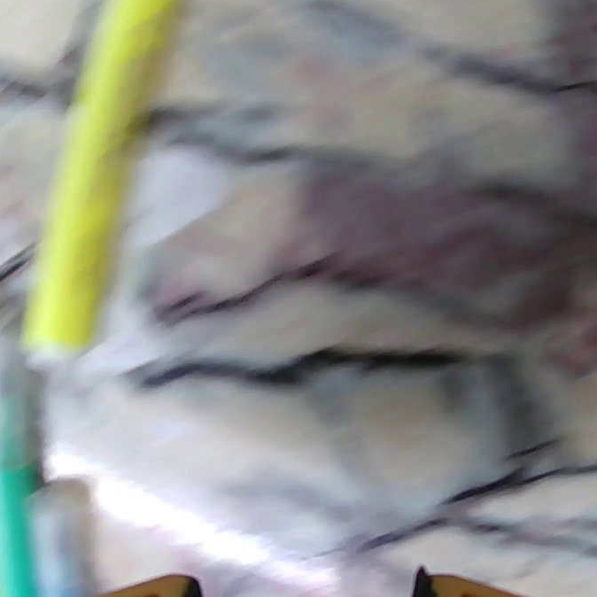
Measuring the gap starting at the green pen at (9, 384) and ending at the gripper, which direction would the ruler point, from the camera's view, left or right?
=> right
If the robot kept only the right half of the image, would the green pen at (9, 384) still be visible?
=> no
